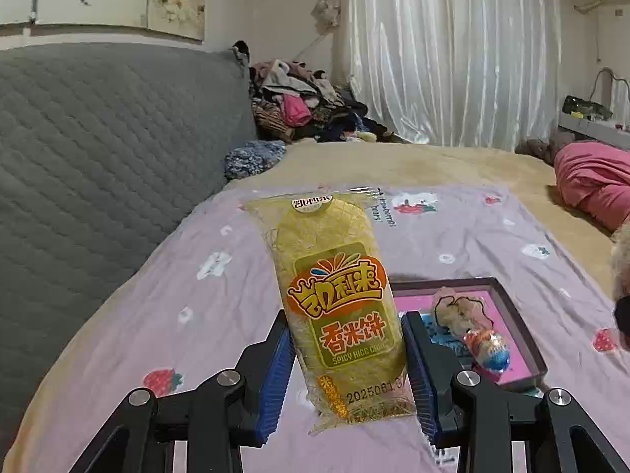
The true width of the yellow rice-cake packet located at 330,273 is 3.8 centimetres.
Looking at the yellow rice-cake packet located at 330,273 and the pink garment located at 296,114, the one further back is the pink garment.
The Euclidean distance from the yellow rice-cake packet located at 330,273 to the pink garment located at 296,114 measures 171.9 centimetres.
